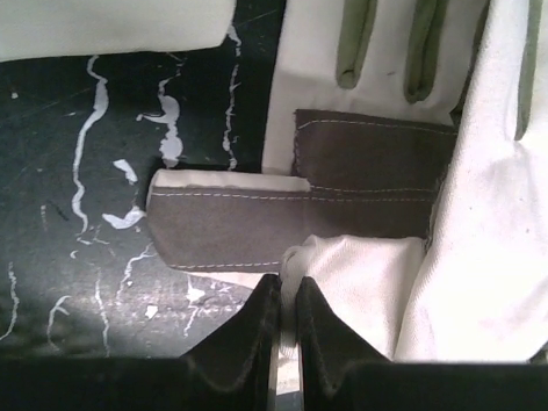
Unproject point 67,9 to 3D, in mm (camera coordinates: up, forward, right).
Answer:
(63, 152, -67)

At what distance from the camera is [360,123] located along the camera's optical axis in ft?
0.684

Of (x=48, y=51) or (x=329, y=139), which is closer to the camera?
(x=48, y=51)

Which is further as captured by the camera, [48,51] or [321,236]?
[321,236]

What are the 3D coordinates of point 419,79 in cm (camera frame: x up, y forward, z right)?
(5.8, 20.9, 6.7)

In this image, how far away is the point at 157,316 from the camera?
0.698 feet

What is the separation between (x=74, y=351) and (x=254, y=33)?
6.23 inches

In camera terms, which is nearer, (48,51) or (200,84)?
(48,51)

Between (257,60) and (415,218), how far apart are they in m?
0.109

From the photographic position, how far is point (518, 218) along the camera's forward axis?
0.594ft

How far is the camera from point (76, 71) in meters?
0.166

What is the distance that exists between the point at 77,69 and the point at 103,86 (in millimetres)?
10

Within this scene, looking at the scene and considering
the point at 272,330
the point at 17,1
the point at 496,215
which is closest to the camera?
the point at 272,330

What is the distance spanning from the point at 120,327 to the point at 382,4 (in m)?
0.183

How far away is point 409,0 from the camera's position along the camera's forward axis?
0.645 ft

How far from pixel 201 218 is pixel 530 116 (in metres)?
0.138

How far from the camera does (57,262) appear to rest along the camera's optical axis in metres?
0.187

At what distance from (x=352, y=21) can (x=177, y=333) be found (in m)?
0.163

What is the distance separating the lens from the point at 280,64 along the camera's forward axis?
0.191 m

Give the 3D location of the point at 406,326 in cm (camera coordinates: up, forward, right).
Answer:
(-4.5, 16.3, 4.9)

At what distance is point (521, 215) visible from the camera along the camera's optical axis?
0.182 meters

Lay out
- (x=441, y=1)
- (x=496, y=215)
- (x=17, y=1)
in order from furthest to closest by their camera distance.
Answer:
(x=441, y=1)
(x=496, y=215)
(x=17, y=1)

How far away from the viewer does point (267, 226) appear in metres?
0.215
